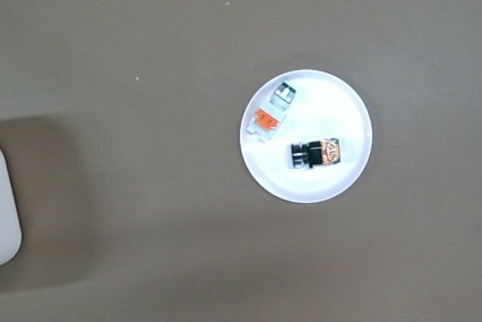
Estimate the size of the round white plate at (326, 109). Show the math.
True size ≈ 18.3 cm
Edges: (306, 70), (306, 202)
Apparent size = 202 - 70 = 132 px
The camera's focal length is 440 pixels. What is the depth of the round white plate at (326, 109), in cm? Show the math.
Distance = focal length × true size / apparent size = 440 × 18.3 / 132 = 61.0 cm
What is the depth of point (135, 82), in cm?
62.9
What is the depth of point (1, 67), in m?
0.634
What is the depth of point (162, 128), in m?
0.636
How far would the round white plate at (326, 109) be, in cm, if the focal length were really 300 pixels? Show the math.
Distance = focal length × true size / apparent size = 300 × 18.3 / 132 = 41.6 cm
